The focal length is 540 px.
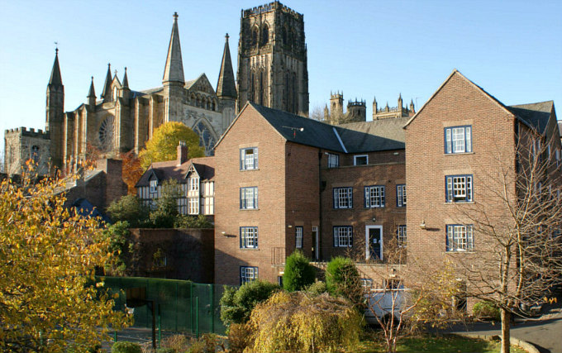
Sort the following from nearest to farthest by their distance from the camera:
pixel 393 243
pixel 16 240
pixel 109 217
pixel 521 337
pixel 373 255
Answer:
pixel 16 240 < pixel 521 337 < pixel 393 243 < pixel 373 255 < pixel 109 217

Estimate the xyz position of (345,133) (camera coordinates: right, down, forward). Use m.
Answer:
(4.68, -3.10, 38.91)

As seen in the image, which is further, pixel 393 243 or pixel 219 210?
pixel 219 210

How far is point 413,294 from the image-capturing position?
59.2 ft

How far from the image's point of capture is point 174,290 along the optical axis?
82.9 feet

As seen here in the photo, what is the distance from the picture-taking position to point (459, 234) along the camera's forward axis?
26469 millimetres

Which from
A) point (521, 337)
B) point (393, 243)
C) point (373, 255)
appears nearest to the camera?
point (521, 337)

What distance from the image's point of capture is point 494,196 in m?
25.1

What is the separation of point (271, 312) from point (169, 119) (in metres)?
58.0

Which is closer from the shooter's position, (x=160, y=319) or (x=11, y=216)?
(x=11, y=216)

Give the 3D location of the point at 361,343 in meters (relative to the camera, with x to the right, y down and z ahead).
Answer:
(3.15, 6.52, 21.06)

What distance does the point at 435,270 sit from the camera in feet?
54.5

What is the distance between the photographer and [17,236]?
10266mm

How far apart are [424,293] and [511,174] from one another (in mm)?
9172

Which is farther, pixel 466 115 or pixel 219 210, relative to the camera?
pixel 219 210

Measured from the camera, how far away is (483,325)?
23.7m

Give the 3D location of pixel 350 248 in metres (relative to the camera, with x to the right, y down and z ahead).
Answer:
(4.30, 4.43, 33.22)

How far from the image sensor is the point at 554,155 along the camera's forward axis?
31.6 m

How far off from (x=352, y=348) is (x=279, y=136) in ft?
51.2

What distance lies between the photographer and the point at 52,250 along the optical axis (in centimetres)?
1093

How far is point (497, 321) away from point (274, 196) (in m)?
13.9

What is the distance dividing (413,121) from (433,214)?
4936mm

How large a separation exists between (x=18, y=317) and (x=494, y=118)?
22.6 metres
